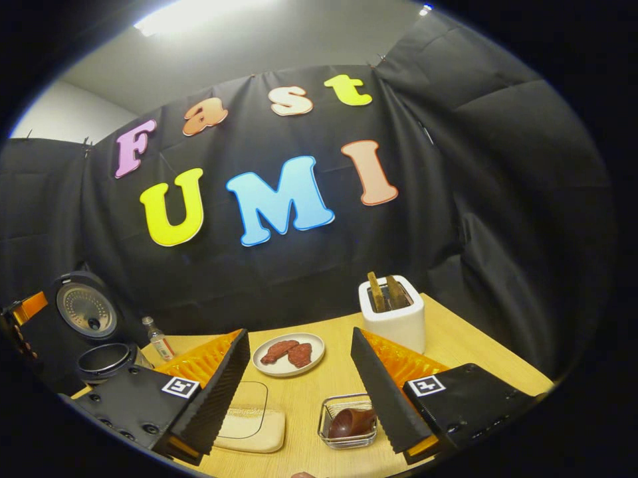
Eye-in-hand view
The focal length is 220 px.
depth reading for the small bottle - 47 centimeters
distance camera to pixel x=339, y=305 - 78 centimeters
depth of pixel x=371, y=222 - 79 centimeters
